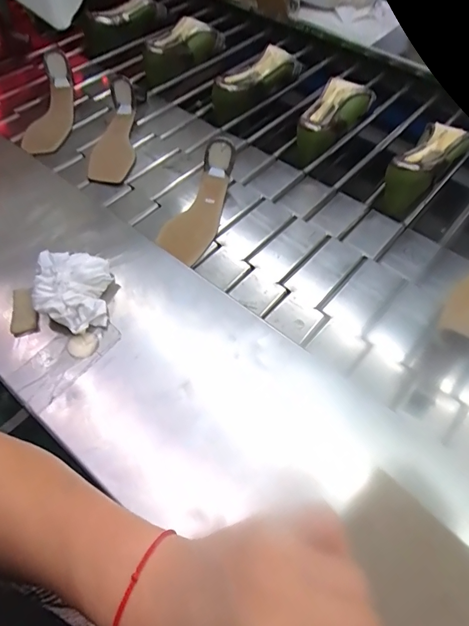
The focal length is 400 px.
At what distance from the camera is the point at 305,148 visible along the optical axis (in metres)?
0.697

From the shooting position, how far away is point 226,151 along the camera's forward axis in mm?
637

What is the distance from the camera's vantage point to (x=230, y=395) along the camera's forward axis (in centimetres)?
42.3

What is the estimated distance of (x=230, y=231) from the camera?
0.618 m

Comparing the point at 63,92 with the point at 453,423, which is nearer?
the point at 453,423

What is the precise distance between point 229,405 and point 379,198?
455 millimetres

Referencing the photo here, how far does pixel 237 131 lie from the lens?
2.747 feet

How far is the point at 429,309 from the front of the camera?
52.4 centimetres

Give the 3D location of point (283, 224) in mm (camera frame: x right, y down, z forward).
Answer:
(78, -142, 633)

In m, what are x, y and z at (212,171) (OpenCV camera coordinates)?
(-0.037, -0.233, 0.652)

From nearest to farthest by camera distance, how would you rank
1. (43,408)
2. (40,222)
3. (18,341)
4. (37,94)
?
(43,408), (18,341), (40,222), (37,94)

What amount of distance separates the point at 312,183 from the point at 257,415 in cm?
44.1

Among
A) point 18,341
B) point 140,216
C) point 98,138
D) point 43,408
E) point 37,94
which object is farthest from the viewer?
point 37,94

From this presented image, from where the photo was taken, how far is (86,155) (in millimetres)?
725

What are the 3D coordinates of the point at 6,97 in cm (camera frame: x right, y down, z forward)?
(-50.5, -47.7, 87.4)

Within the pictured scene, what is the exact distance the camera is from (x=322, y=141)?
710 millimetres

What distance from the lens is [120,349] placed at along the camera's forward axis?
1.484ft

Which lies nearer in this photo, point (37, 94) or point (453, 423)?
point (453, 423)

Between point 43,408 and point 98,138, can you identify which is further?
point 98,138

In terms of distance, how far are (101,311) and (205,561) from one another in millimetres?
332

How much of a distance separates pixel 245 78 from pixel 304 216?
35.9 centimetres

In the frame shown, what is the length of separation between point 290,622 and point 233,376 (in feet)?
0.926

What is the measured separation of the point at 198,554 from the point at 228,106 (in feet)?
2.649
